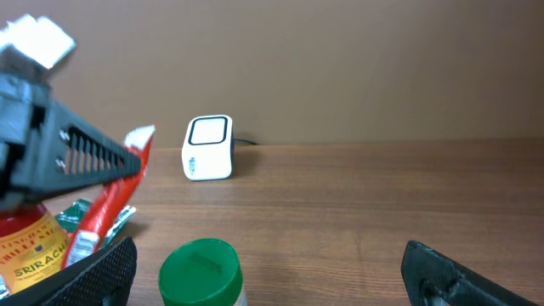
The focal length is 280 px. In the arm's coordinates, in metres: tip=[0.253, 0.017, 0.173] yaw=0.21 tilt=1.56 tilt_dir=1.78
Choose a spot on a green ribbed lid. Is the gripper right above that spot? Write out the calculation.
Green ribbed lid: pixel (201, 279)
Going straight down, the gripper lands: below the image
Gap right in the image ≈ -0.060 m
Gap up in the image ≈ 0.079 m
Image right, in the arm's axes = (cos(yaw), sin(yaw)) = (cos(0.21), sin(0.21)) = (0.978, 0.208)
Image up, in the arm's axes = (-sin(yaw), cos(yaw)) = (-0.208, 0.978)
Move = gap right × image right + gap up × image up = -0.060 × (0.978, 0.208) + 0.079 × (-0.208, 0.978) = (-0.075, 0.065) m
Target = tip + move = (0.253, 0.017) + (-0.075, 0.065) = (0.178, 0.082) m
Length of the move = √((-0.075)² + 0.065²) = 0.099 m
Lined up (within 0.02 m)? 0.099 ≥ 0.02, so no
